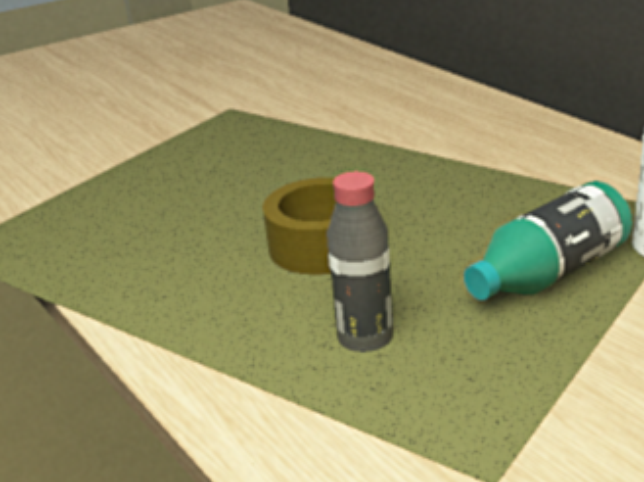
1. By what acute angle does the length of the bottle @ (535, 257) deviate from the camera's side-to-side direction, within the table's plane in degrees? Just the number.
37
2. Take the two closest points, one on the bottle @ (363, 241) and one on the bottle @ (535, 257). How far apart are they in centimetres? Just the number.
7
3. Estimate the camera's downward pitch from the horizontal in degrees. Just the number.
30
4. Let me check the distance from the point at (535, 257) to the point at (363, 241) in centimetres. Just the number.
16
